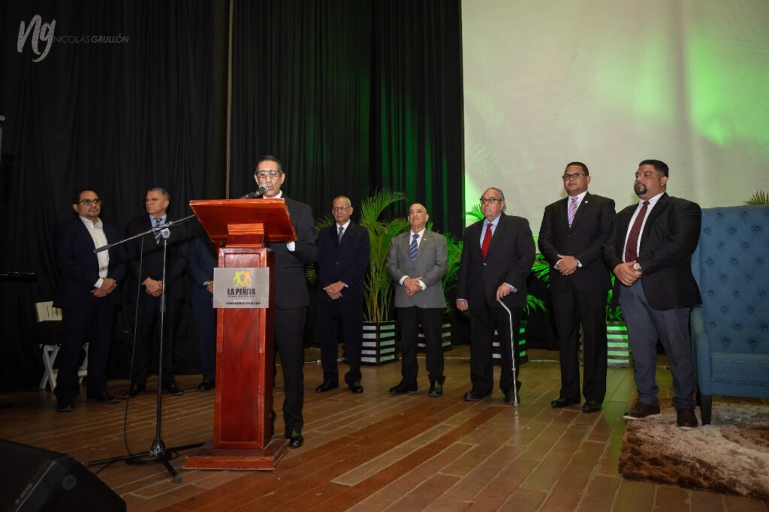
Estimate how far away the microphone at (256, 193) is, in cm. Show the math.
Edge pixels: (244, 198), (265, 185)
Actual size parallel to the image plane: about 11.0 cm
Size in pixels = sqrt((265 - 244)^2 + (198 - 185)^2) = 25 px
Focal length: about 520 px
Distance = focal length * actual size / size in pixels = 520 * 11.0 / 25 = 228.8 cm
